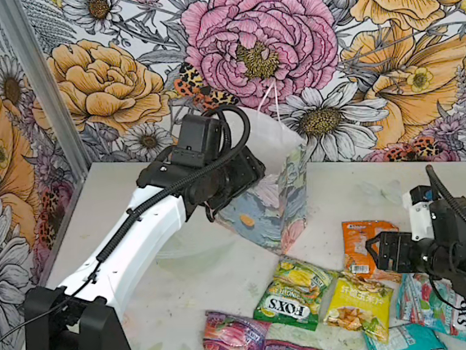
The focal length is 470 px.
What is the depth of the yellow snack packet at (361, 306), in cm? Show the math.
Edge pixels: (332, 295), (390, 316)
Physical size ≈ 12.3 cm
Size in pixels = sqrt((390 - 332)^2 + (316 - 295)^2) = 62 px
Distance = focal length * physical size / size in pixels = 470 * 12.3 / 62 = 93.2 cm
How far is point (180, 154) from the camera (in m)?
0.670
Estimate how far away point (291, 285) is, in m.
0.971
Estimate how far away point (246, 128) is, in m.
0.704
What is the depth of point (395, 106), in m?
1.136
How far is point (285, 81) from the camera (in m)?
1.082
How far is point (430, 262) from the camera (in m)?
0.732
